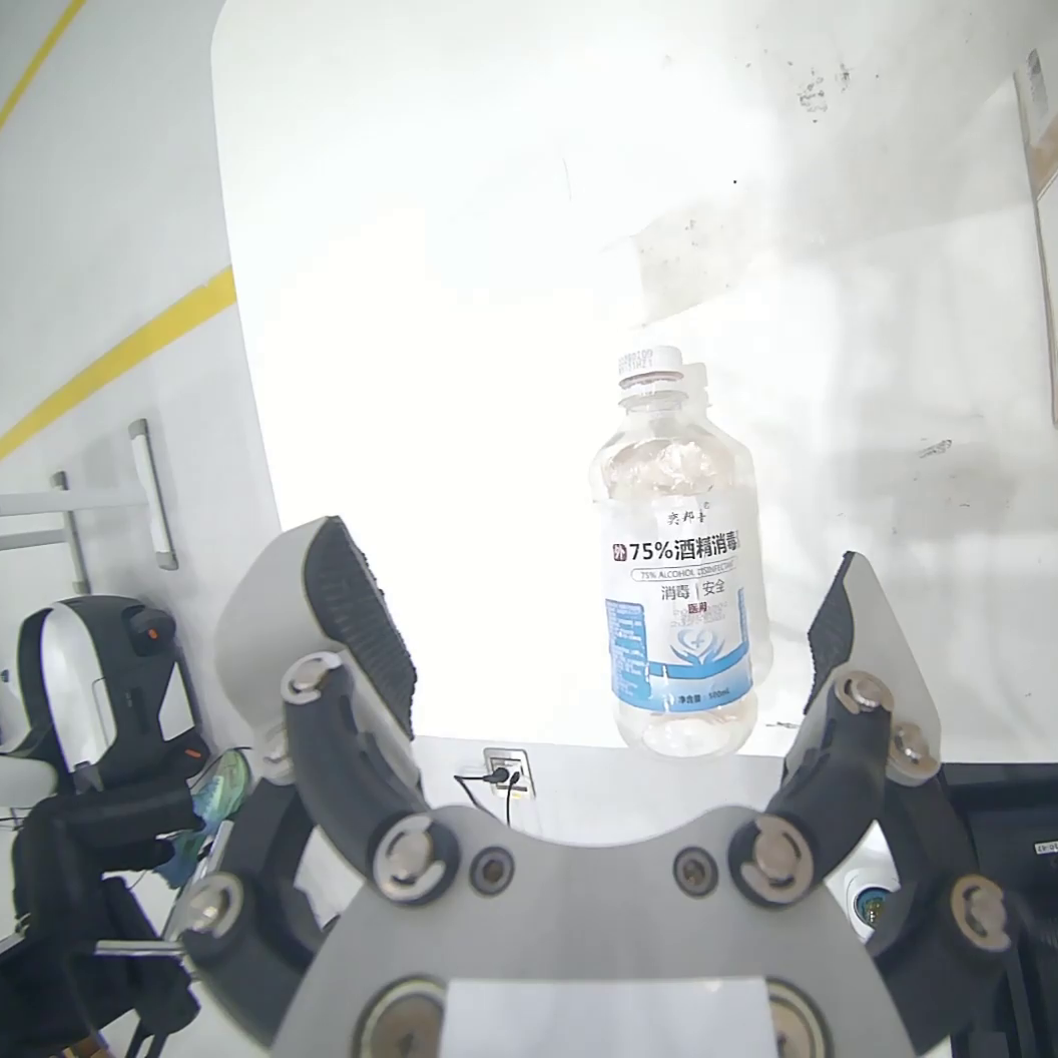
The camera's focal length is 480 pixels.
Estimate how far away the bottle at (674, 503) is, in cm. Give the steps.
True span ≈ 17.4 cm
Endpoints: (660, 345), (697, 755)
Span in the image = √((697 − 660)² + (755 − 345)²) = 412 px
Distance from the camera = focal length × true span / span in the image = 480 × 17.4 / 412 = 20.3 cm
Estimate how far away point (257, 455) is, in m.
1.214
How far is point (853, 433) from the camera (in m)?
0.215
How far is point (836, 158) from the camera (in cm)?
20.0
